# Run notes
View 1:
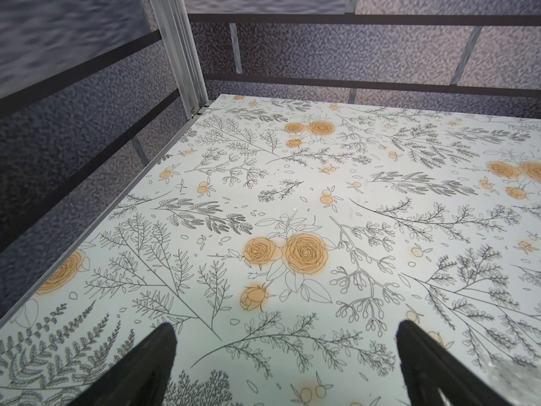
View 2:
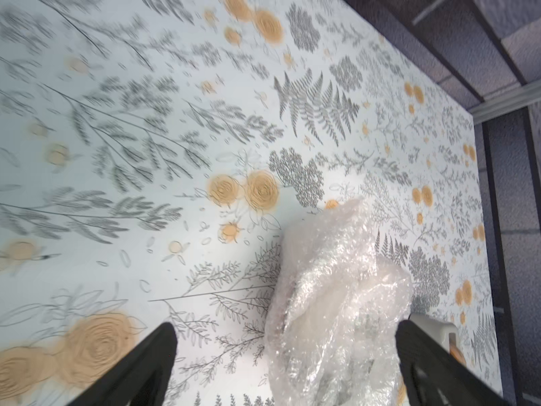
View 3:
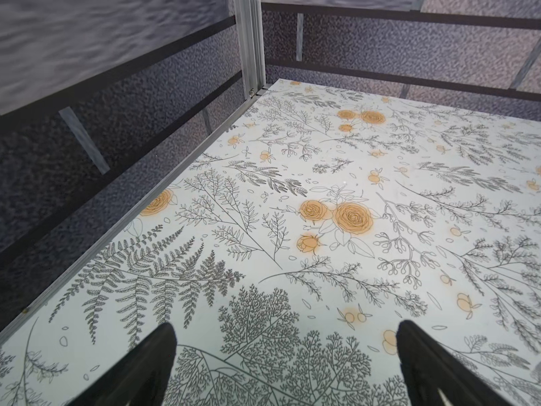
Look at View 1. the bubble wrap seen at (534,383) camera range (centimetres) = 13
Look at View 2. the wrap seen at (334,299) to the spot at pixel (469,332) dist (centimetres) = 47
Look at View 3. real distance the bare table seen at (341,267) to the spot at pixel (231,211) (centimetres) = 12
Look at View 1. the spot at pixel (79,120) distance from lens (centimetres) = 28
